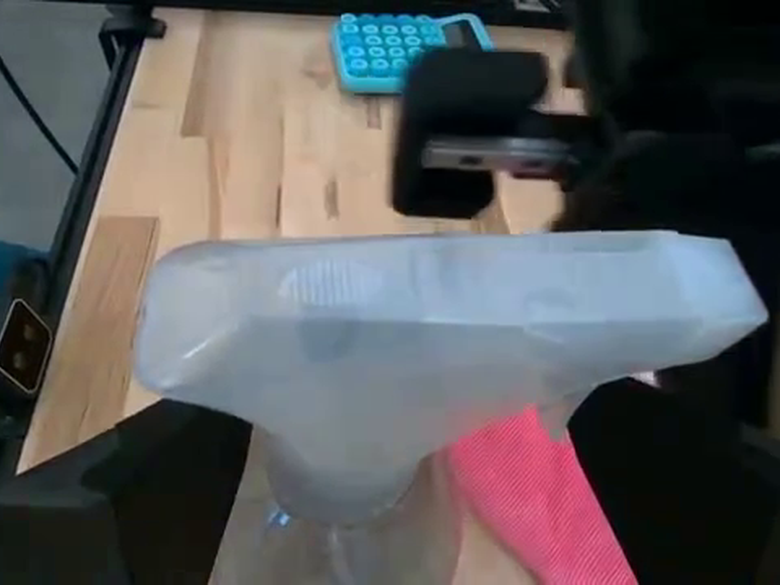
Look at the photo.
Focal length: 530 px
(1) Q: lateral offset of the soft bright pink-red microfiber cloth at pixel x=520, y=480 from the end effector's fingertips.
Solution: Right 8.1 centimetres
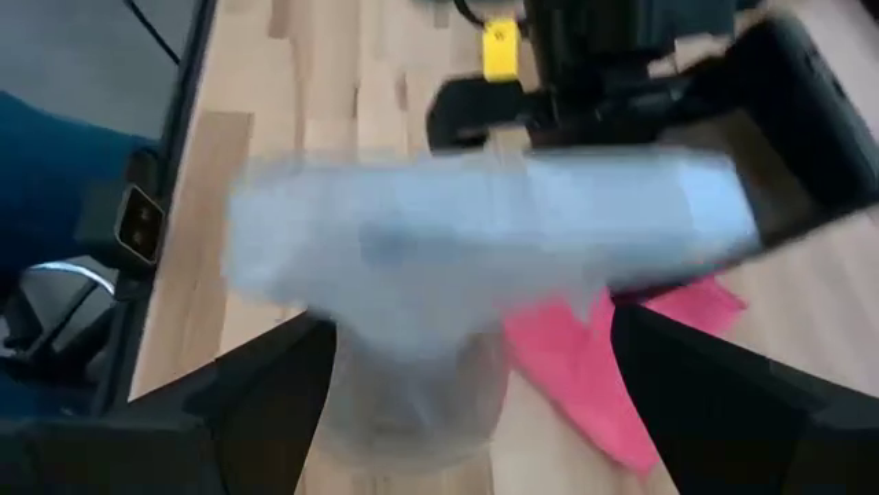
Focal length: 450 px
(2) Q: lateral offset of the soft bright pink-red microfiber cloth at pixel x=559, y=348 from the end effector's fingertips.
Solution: Right 7.6 centimetres
